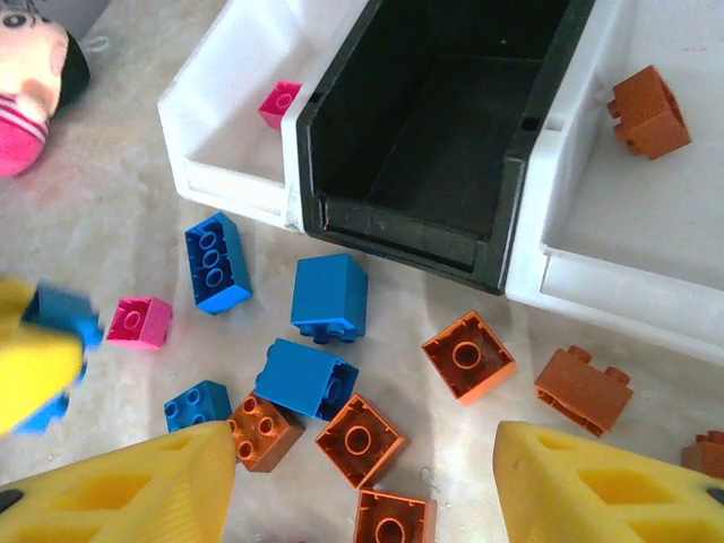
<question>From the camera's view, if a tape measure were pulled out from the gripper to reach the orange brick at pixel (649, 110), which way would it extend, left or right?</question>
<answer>right</answer>
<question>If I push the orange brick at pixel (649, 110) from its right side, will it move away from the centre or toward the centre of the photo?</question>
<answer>toward the centre</answer>
